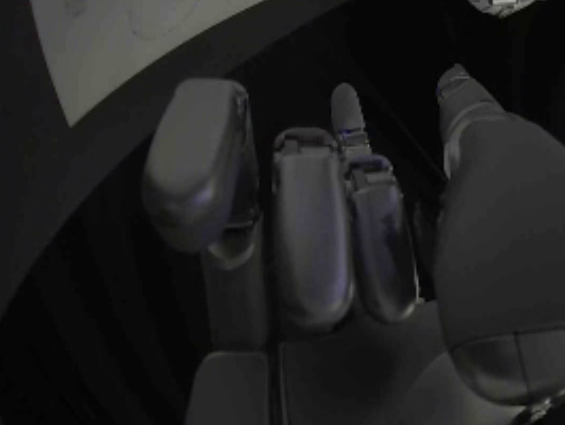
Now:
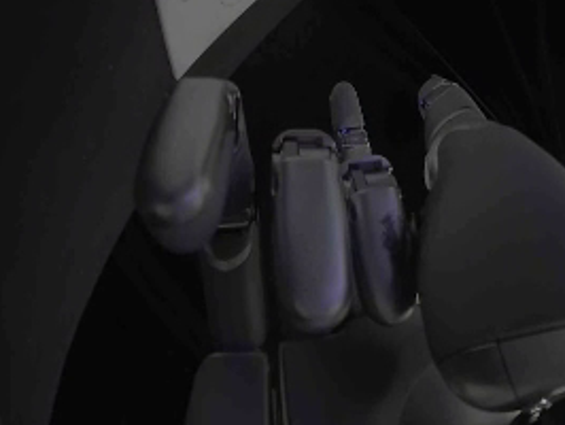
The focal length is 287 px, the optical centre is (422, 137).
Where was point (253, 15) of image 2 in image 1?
[188, 61]
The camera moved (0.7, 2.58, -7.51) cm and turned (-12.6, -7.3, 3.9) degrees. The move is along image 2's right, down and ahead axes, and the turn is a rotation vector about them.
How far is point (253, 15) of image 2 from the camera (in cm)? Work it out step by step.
In image 1: (188, 61)
Lens distortion: too large to triangulate
Estimated depth ≈ 29.0 cm
